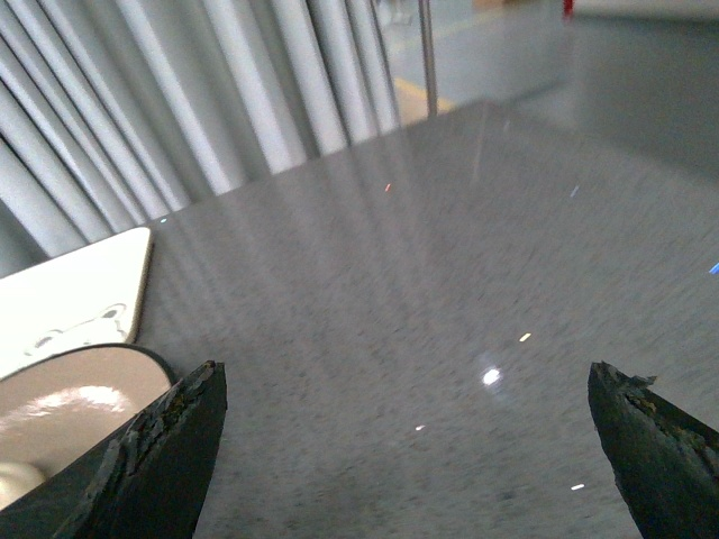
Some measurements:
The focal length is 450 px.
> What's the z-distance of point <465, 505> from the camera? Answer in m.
0.22 metres
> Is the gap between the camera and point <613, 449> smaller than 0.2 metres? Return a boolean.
true
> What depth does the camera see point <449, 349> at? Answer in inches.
12 inches
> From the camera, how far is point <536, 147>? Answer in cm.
51 centimetres
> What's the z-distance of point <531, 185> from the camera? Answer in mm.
450 millimetres
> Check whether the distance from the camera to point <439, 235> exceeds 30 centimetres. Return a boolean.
true
